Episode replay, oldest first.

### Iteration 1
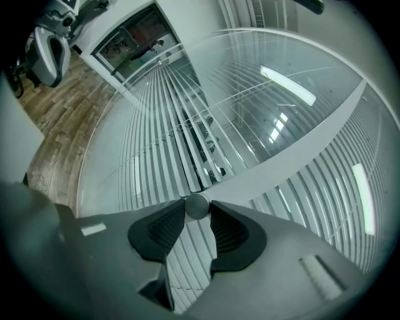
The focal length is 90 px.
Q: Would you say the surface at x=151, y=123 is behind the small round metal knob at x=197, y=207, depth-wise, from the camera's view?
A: yes
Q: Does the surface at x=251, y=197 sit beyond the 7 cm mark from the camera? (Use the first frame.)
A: yes
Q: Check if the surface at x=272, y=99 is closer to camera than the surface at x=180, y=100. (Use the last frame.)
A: yes

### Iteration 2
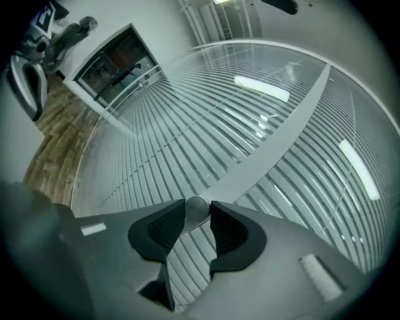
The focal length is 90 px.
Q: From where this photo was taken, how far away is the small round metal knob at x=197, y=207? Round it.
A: 10 cm
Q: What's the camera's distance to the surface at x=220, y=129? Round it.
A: 20 cm
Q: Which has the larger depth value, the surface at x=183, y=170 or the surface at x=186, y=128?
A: the surface at x=186, y=128
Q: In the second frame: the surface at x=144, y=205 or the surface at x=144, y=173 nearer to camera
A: the surface at x=144, y=205
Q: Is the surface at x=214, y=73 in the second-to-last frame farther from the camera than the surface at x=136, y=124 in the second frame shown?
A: no
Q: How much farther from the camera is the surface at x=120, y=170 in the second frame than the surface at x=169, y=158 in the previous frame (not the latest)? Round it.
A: 6 cm
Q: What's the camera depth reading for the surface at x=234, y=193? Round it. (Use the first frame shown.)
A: 11 cm
